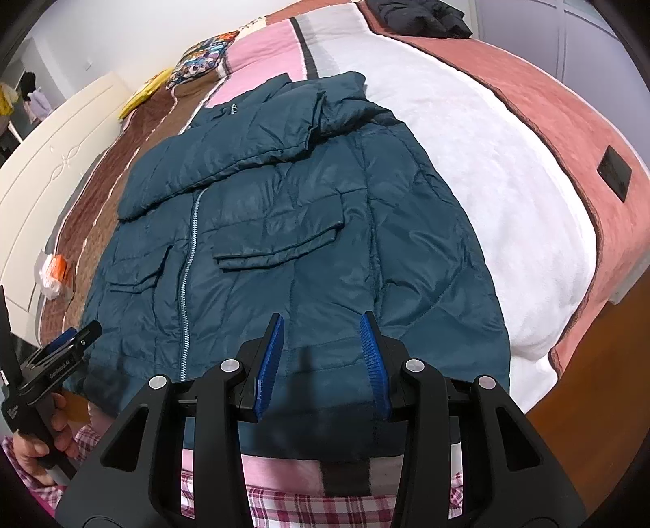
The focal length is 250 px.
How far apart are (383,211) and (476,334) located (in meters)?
0.127

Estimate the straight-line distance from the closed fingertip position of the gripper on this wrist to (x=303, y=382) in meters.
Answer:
0.051

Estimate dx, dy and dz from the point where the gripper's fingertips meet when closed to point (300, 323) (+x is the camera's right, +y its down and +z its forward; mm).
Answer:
(-18, 11, 48)

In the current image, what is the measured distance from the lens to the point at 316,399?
138mm

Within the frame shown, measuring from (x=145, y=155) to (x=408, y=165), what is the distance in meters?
0.484

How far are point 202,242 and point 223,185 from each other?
8.5cm

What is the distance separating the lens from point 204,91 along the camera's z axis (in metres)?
0.806

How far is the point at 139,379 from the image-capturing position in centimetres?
18.0

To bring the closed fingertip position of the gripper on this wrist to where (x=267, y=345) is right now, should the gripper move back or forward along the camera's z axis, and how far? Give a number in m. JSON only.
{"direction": "back", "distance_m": 0.040}

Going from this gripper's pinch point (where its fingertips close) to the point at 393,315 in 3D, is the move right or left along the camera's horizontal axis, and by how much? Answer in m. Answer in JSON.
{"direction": "right", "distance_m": 0.046}

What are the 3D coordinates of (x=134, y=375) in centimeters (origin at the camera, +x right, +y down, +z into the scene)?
(-19.9, 12.4, 18.3)

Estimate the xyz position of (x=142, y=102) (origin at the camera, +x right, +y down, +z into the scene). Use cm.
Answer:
(-106.4, -92.1, 94.5)

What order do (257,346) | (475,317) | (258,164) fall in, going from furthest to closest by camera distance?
(258,164), (475,317), (257,346)

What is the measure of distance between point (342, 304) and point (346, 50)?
0.822 metres

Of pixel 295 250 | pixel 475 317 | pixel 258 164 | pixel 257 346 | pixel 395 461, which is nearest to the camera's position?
pixel 257 346

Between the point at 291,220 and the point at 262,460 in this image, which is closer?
the point at 262,460

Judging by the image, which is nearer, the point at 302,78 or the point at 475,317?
the point at 475,317

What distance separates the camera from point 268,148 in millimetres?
280

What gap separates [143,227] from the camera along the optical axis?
0.314 meters

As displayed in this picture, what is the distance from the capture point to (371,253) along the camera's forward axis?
0.193 m

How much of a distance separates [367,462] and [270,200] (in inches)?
10.21

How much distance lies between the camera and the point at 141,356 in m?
0.199

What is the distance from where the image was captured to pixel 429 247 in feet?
0.576

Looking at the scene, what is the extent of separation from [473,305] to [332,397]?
4.36 inches

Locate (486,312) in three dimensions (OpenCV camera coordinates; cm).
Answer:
(11.0, 3.6, 13.8)

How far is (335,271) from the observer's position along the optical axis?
0.193 metres

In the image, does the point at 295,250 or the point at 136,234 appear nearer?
the point at 295,250
